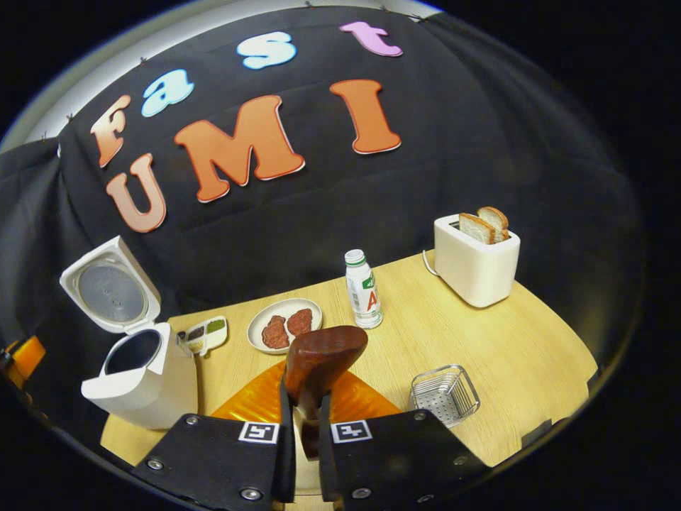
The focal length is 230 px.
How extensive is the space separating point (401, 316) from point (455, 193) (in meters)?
0.543

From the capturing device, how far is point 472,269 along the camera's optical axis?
1.315ft

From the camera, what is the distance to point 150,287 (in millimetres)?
348

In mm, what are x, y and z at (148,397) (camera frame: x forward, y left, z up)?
(177, 269, -244)

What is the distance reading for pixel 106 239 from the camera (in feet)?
1.888

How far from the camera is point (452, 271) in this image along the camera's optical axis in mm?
490

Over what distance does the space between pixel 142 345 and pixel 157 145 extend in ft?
2.279

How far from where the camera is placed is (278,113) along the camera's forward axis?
1.745 feet

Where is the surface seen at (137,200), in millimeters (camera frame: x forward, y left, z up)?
(543, 708, 236)

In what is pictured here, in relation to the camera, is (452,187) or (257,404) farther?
(452,187)

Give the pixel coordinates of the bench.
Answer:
(527, 355)

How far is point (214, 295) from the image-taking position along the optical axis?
78.8cm

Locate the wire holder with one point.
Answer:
[446,393]

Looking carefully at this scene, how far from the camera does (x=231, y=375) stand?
0.395 m

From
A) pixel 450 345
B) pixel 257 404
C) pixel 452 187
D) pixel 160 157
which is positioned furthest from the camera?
pixel 452 187

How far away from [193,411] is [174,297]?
68.9 cm

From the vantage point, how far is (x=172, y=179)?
0.555 m

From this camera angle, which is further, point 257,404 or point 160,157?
point 160,157

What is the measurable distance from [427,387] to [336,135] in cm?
72.1
